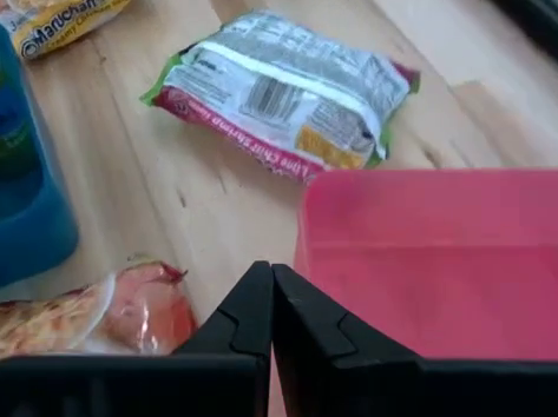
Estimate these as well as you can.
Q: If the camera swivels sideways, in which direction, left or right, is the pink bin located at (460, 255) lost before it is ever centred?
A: left
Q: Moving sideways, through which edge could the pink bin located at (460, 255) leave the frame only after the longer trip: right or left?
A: left
